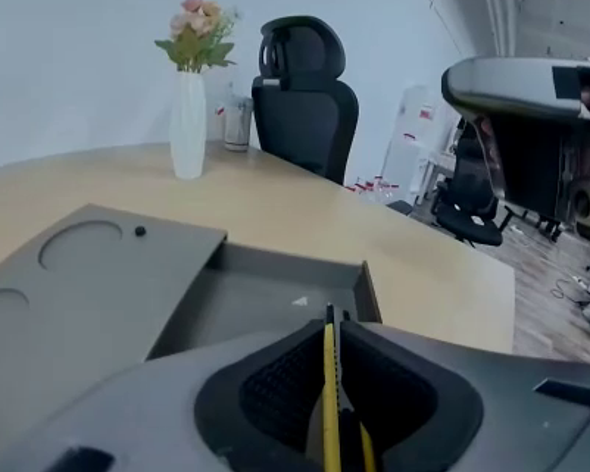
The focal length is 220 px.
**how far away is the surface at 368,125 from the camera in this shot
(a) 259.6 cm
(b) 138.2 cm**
b

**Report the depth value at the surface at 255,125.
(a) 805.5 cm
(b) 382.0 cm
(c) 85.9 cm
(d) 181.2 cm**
c

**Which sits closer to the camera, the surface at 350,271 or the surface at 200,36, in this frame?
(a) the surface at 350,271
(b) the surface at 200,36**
a

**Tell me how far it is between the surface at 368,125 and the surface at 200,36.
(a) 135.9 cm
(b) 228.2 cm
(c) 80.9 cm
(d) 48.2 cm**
a

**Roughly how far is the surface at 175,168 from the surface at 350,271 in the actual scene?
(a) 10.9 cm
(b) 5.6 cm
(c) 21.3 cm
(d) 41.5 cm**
d

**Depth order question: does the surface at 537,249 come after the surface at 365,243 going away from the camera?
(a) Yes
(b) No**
a

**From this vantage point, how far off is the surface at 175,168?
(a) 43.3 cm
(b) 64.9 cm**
a

